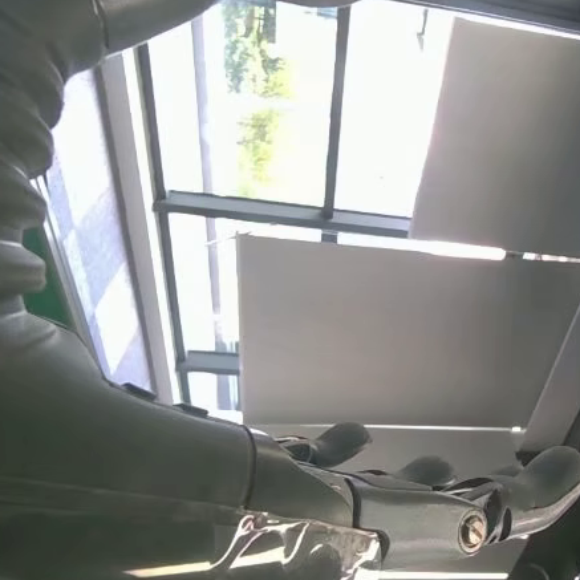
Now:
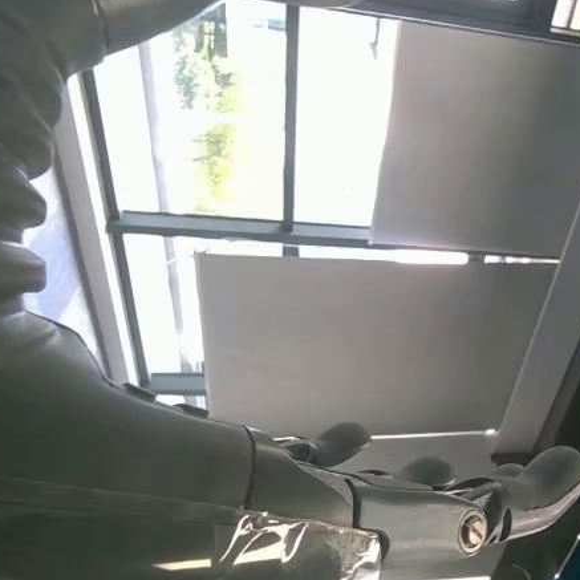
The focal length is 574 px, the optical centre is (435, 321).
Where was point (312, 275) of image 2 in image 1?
[349, 263]
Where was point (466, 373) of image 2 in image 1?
[496, 370]
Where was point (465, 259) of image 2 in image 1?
[502, 254]
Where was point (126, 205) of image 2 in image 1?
[172, 184]
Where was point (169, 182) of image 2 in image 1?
[213, 164]
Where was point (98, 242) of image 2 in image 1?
[145, 219]
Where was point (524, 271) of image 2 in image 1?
[562, 269]
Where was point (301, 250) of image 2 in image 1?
[340, 237]
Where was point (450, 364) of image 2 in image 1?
[481, 359]
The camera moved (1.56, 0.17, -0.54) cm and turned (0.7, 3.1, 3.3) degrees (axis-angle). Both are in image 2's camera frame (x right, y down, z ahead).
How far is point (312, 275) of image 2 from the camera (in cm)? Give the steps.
Match in image 1: (349, 263)
Lens distortion: small
With the camera's turn undone = (349, 263) rotated by (-0.7, -3.1, -3.3) degrees = (314, 276)
Shift in x = 314 - 312 = 2 px, too small to triangulate
Depth by eye ≈ 352.9 cm
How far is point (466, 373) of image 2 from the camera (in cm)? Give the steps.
Match in image 1: (496, 370)
Lens distortion: small
With the camera's turn undone = (496, 370) rotated by (-0.7, -3.1, -3.3) degrees = (468, 374)
Shift in x = 468 - 466 = 2 px, too small to triangulate
Depth by eye ≈ 427.1 cm
